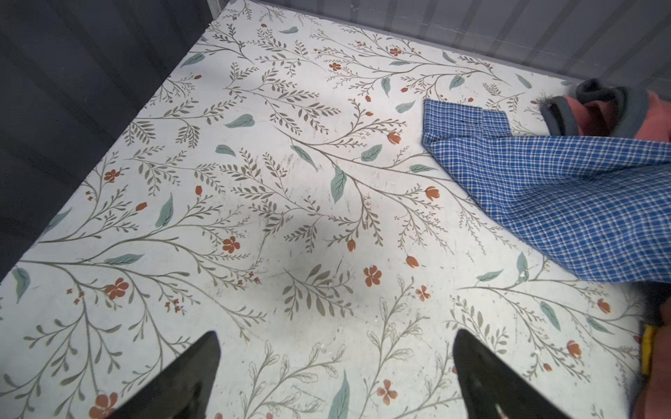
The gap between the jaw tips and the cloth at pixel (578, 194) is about 25.1 centimeters.
